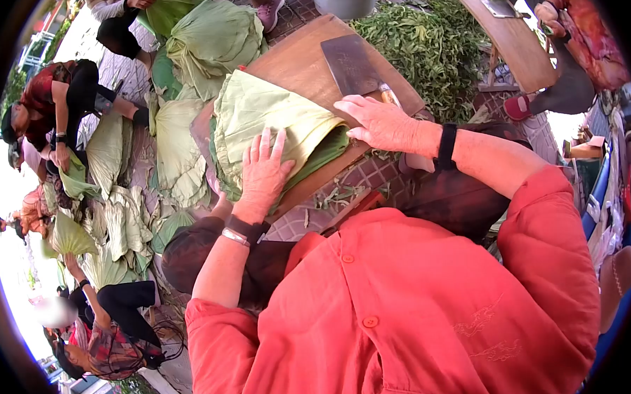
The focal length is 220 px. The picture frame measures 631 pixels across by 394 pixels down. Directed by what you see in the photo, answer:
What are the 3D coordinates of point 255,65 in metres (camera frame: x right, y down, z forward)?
(-0.141, -0.304, 0.421)

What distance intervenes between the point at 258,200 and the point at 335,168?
0.16 m

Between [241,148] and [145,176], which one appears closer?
[241,148]

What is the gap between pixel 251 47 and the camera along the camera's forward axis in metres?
0.68

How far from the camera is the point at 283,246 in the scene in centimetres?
42.8

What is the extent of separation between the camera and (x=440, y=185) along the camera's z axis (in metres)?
0.35

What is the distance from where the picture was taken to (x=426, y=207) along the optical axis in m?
0.37

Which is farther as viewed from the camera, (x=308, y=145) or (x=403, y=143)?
(x=308, y=145)

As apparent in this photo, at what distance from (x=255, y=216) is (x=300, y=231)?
0.40 metres

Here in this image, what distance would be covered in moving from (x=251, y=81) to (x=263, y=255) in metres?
0.37

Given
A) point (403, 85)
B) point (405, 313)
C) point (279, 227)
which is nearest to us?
point (405, 313)

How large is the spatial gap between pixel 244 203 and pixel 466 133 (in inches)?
14.32

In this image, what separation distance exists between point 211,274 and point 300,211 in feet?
1.50

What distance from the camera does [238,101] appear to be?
1.367 feet

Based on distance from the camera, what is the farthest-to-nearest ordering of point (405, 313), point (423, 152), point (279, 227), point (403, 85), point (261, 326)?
point (279, 227) → point (403, 85) → point (423, 152) → point (261, 326) → point (405, 313)

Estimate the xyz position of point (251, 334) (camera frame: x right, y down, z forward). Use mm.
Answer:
(-96, 205, 263)

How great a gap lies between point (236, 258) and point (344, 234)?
17.8 centimetres

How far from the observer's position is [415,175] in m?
0.65

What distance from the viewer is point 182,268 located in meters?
0.32

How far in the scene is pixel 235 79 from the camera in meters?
0.41

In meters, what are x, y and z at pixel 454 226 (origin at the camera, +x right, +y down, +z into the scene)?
(0.246, 0.055, 0.323)

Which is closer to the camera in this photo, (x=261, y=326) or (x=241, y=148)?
(x=261, y=326)

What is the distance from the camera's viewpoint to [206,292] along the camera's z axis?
0.29 metres
